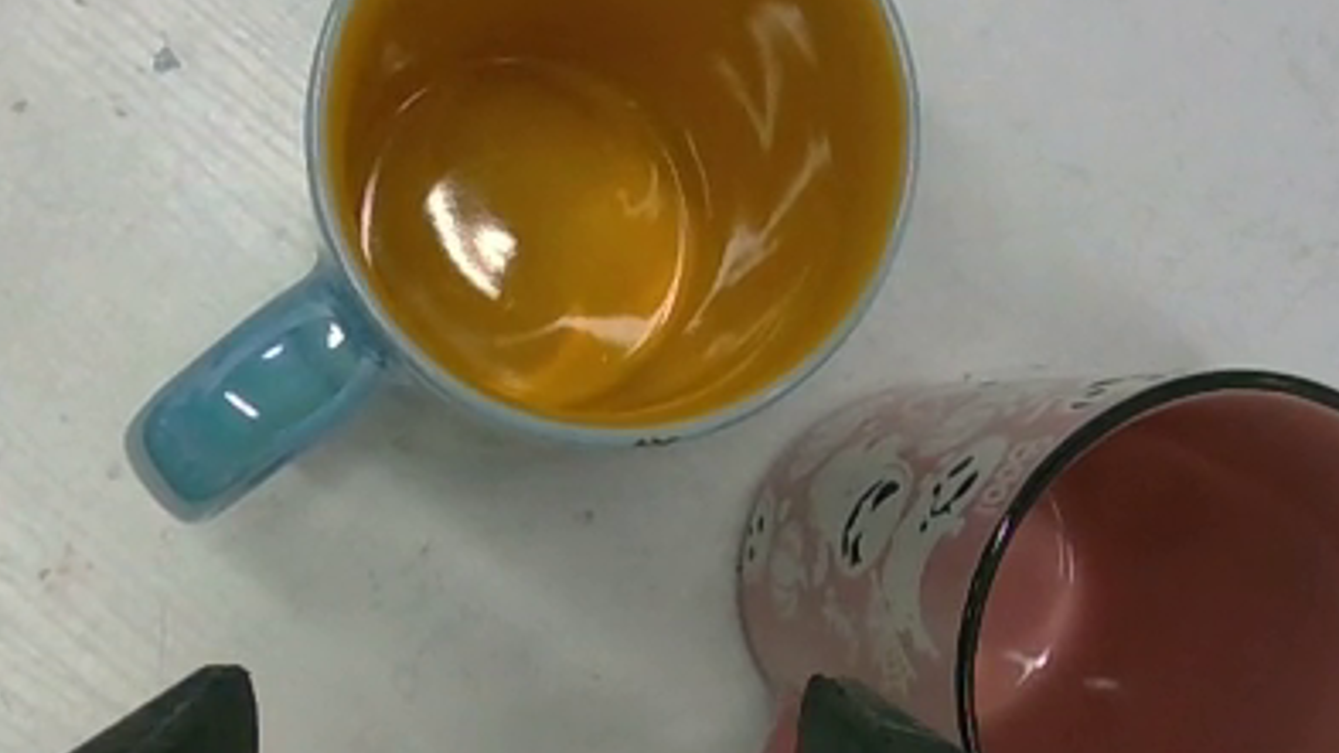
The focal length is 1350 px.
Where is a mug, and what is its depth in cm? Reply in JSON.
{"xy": [608, 131], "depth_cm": 28.4}
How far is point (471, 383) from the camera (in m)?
0.181
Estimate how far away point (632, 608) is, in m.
0.303
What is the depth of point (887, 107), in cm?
18.8
